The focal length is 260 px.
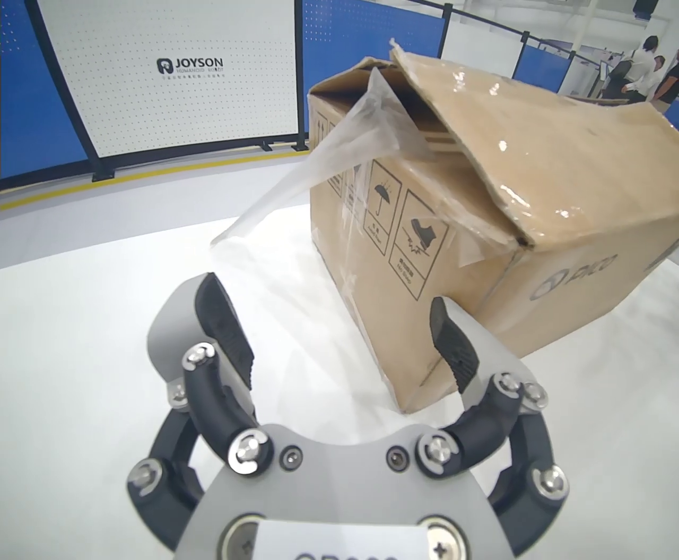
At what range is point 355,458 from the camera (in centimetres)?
6.1

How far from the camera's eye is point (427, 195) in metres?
0.099

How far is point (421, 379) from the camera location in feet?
0.491

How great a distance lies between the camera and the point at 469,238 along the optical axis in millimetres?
89

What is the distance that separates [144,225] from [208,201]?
370 millimetres

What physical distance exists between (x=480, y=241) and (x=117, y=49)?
224.0cm

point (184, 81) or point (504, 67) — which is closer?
point (184, 81)

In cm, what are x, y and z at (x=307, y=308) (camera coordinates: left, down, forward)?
(3.8, 2.9, 25.6)

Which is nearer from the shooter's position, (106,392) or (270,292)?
(106,392)

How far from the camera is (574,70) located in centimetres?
337.0

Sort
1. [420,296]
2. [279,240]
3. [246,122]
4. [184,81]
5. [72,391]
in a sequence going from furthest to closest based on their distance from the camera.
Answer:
[246,122], [184,81], [279,240], [72,391], [420,296]

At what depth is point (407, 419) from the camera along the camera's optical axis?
19.1cm

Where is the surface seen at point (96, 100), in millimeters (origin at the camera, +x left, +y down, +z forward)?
(1508, -1086, 1385)

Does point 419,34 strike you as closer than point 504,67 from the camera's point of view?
Yes

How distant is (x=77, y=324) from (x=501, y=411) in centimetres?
33.1

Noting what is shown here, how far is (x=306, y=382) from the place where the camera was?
20.4cm

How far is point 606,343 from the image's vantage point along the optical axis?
24.9 centimetres

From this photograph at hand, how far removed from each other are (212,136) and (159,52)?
0.556 meters

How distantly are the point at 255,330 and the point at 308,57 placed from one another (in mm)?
2381

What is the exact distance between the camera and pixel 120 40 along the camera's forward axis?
127.1cm

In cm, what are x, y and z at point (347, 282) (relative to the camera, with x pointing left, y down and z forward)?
(-0.2, 0.2, 23.3)

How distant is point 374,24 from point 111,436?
109.88 inches

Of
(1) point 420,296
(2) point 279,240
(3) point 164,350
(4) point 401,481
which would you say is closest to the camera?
(4) point 401,481
